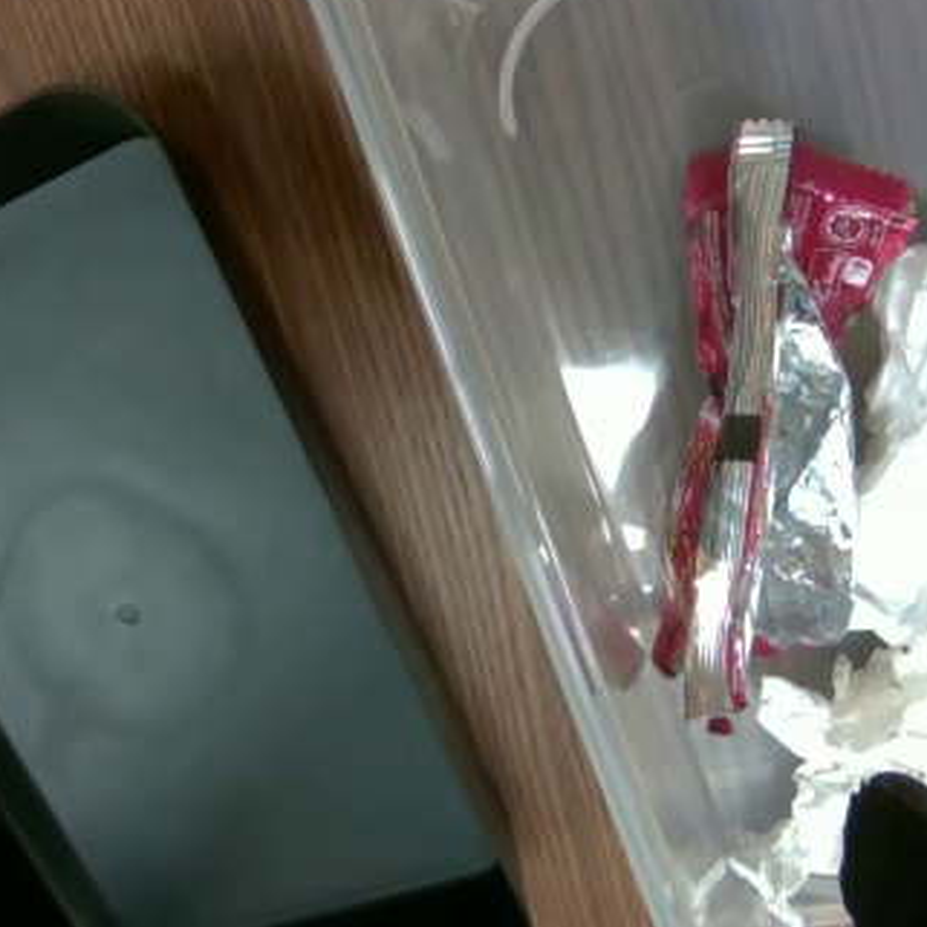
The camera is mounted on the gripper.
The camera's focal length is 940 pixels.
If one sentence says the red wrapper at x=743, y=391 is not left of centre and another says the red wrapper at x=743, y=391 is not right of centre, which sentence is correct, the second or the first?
the first
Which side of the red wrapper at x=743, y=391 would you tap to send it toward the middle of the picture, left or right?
right
